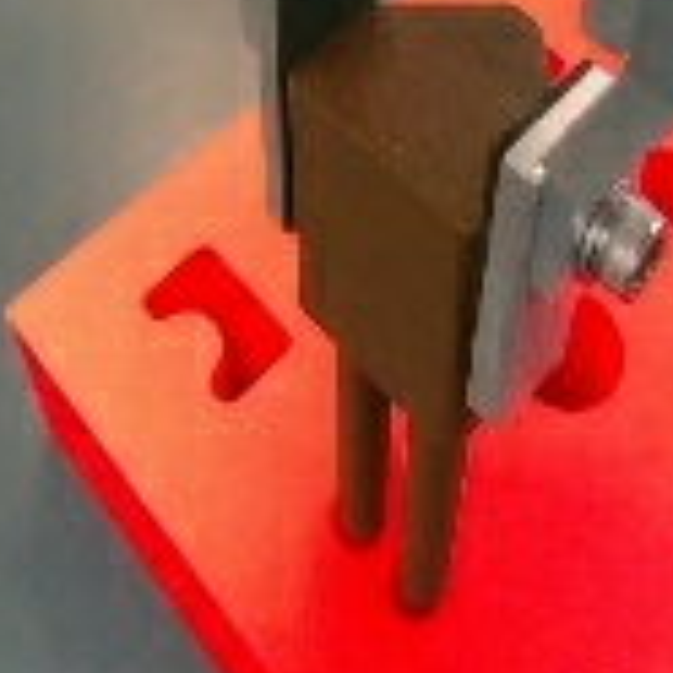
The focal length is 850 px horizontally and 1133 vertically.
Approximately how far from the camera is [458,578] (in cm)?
21.4

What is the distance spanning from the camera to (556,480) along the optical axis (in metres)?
0.228

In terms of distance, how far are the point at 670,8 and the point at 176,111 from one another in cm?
29.8

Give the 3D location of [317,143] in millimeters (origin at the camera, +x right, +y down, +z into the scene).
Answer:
(-3, -23, 137)

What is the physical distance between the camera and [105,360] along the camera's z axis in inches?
9.66

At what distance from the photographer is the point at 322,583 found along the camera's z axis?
0.212 metres

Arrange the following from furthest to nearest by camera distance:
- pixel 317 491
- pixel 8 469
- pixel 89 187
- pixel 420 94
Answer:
1. pixel 89 187
2. pixel 8 469
3. pixel 317 491
4. pixel 420 94

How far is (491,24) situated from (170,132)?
0.792 feet

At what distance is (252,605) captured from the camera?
21.0 centimetres

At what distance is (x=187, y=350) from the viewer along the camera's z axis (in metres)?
0.247

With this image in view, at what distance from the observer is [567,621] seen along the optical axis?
208mm

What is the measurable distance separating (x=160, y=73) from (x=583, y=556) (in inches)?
9.90

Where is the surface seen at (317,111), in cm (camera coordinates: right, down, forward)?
(-0.3, -2.6, 13.4)

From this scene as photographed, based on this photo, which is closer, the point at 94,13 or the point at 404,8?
the point at 404,8

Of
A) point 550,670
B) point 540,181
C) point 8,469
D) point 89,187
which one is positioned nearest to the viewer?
point 540,181

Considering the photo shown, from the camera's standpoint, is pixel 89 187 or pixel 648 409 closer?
pixel 648 409

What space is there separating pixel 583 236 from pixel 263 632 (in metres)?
0.128

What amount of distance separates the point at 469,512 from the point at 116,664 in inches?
4.46

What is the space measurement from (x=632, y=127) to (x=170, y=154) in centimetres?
27.7

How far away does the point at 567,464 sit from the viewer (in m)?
0.230

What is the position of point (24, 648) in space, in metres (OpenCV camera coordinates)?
(-0.095, 0.072, 0.255)

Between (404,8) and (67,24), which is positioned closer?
(404,8)

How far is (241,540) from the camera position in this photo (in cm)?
21.8
